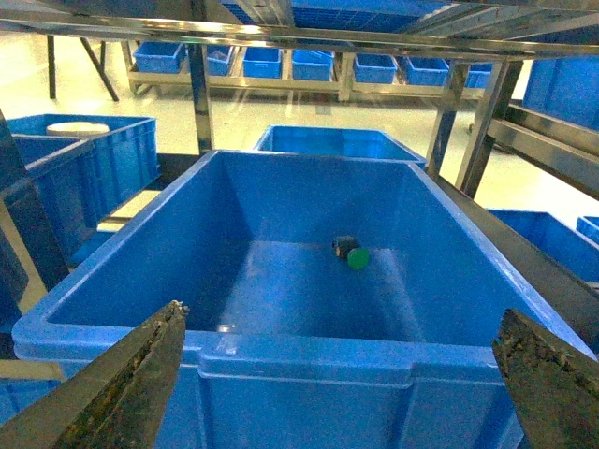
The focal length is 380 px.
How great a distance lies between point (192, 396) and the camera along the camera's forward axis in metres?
0.238

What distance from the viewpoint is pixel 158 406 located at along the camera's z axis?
0.286 feet

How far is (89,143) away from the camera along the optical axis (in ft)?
2.125

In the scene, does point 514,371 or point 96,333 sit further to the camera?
point 96,333

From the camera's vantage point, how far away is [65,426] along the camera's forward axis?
6.1 cm

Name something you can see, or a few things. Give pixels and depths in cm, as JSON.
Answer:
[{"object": "green button", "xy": [351, 253], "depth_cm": 62.8}]

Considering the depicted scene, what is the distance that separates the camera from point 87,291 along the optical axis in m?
0.270

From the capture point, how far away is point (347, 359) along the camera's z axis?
0.695 feet

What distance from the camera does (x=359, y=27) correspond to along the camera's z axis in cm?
64.5

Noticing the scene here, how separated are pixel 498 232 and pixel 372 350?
0.644 meters

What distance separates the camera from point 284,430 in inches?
10.05

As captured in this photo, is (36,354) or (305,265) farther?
(305,265)

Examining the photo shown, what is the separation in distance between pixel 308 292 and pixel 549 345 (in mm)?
502

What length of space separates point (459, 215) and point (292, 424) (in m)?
0.292

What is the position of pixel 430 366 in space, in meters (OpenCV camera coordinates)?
(0.070, 0.074, 0.213)

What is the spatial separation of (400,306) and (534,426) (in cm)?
48.1

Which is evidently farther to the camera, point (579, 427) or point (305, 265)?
point (305, 265)

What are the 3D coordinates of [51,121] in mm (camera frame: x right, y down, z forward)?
(-697, -311, 1024)
